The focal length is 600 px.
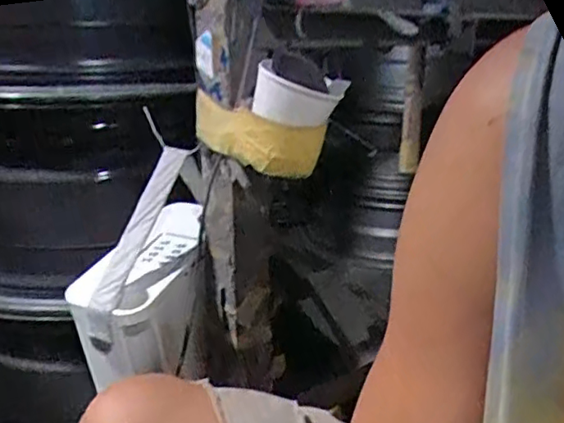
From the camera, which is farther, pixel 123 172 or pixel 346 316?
pixel 346 316

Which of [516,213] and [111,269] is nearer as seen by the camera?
[516,213]

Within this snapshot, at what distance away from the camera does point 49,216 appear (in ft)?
2.76

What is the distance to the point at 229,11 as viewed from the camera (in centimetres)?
57.1

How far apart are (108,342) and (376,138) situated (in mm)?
673

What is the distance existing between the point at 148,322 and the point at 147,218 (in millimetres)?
106

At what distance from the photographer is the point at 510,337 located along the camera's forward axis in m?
0.23

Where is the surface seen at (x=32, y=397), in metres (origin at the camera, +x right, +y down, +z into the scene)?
(-0.369, 0.275, 0.884)

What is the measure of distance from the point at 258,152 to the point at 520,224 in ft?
1.19

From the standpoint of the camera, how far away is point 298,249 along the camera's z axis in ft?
3.71

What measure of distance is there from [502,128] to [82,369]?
0.77m

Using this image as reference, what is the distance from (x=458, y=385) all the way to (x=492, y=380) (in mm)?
21

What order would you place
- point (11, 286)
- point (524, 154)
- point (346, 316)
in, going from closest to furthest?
point (524, 154) → point (11, 286) → point (346, 316)

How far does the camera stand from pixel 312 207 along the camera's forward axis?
1.08 metres

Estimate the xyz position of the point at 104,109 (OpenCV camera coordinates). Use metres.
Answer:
(-0.221, -0.127, 0.745)

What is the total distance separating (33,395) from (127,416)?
573mm

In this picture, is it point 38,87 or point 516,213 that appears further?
point 38,87

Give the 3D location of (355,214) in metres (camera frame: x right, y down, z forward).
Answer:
(0.145, 0.006, 1.184)

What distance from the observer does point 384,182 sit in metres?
1.20

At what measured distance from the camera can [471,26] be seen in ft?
2.36

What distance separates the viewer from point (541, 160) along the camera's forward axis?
0.681 feet

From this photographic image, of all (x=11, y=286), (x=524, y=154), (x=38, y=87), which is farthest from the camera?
(x=11, y=286)

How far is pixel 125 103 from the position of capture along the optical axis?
0.74 m
